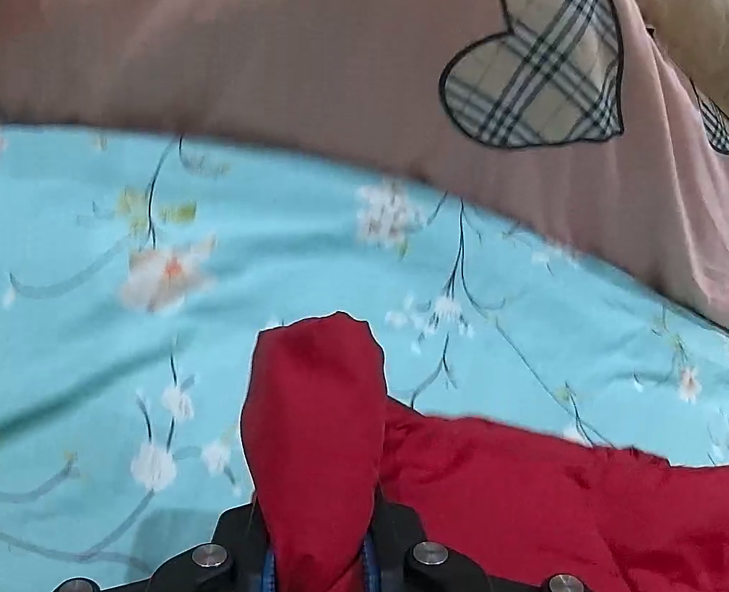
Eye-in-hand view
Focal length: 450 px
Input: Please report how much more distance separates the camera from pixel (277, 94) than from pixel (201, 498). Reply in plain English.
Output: The range offset of pixel (277, 94) beyond pixel (201, 498) is 106 millimeters.
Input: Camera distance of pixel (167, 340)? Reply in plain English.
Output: The range from the camera to pixel (167, 340) is 246 millimeters.
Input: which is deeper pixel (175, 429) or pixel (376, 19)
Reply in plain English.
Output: Of pixel (175, 429) and pixel (376, 19), the one farther from the camera is pixel (376, 19).
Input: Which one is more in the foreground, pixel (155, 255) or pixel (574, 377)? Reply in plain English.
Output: From the camera's viewpoint, the closer of pixel (155, 255) and pixel (574, 377) is pixel (155, 255).
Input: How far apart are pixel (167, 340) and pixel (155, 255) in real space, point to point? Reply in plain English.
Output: The direct distance between pixel (167, 340) and pixel (155, 255) works out to 62 millimeters.
